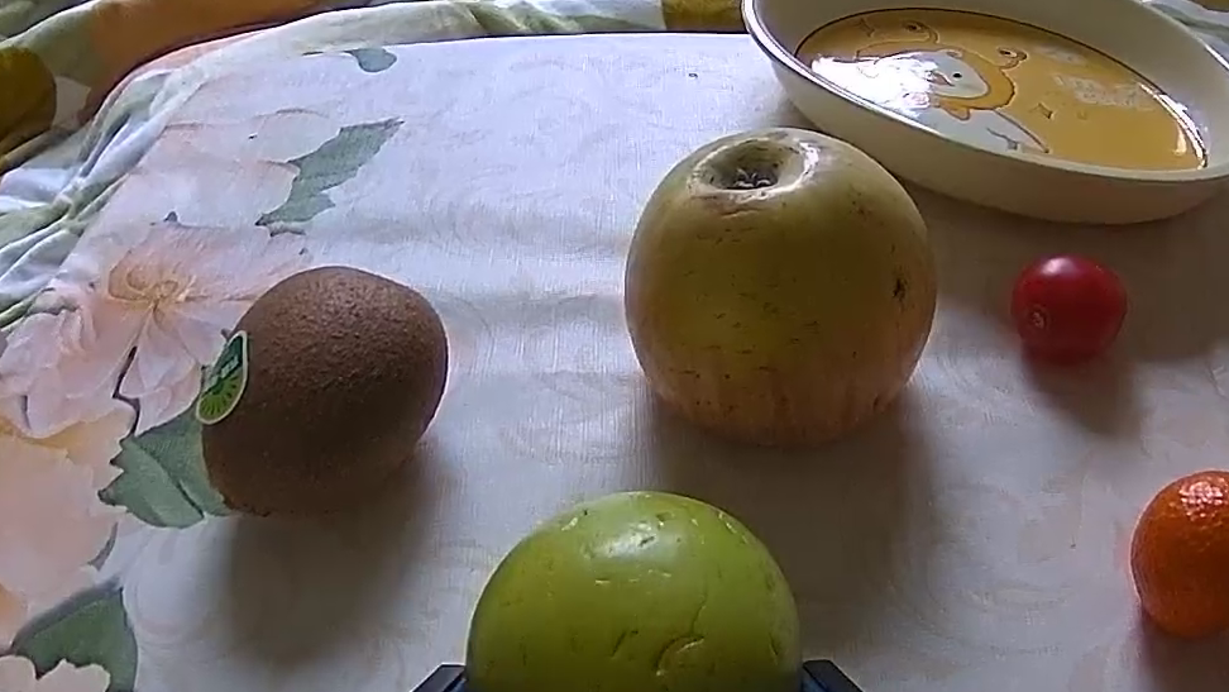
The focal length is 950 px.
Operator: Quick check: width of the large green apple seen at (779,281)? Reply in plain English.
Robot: The large green apple seen at (779,281) measures 6.5 centimeters across.
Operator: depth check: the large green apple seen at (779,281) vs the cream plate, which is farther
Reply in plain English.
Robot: Between the large green apple seen at (779,281) and the cream plate, the object deeper in the scene is the cream plate.
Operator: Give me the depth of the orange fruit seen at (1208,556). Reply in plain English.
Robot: Seen from the camera, the orange fruit seen at (1208,556) lies at a depth of 15.9 centimeters.
